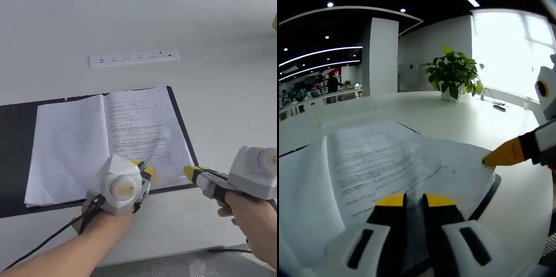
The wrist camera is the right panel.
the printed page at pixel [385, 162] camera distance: 16.8 centimetres
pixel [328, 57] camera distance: 371.4 centimetres
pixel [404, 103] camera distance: 58.9 centimetres
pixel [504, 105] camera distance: 86.0 centimetres
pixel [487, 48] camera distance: 152.5 centimetres
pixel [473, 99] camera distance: 90.0 centimetres
